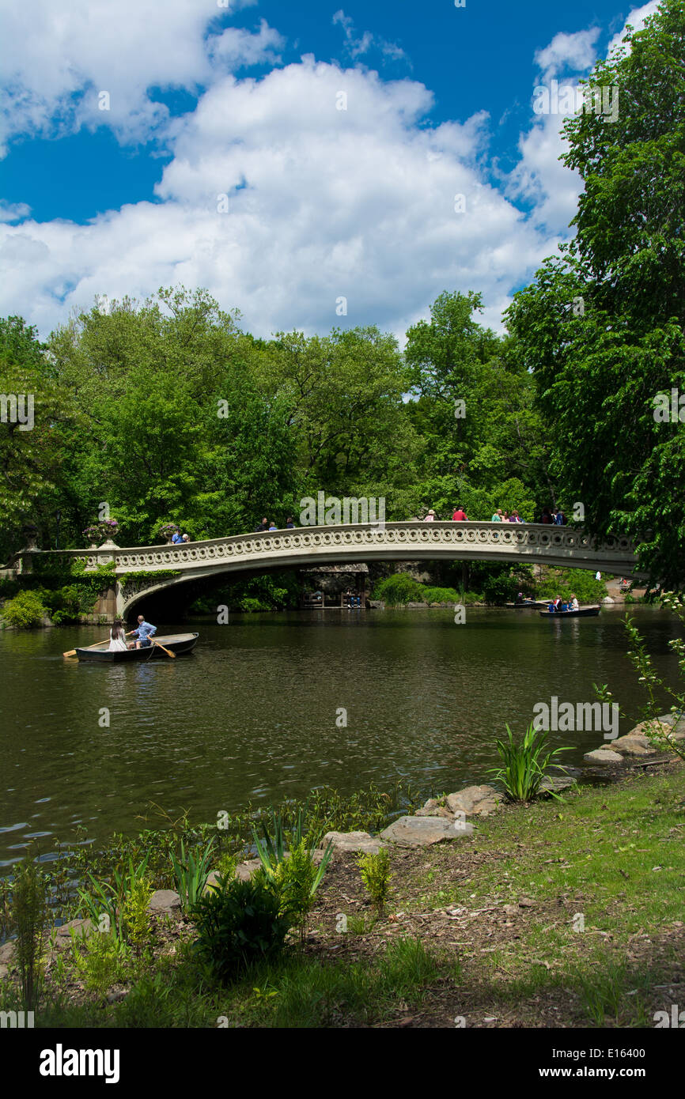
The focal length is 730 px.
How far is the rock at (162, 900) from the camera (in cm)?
506.6
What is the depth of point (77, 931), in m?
4.740
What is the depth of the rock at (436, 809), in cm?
725.4
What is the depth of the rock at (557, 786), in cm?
789.1
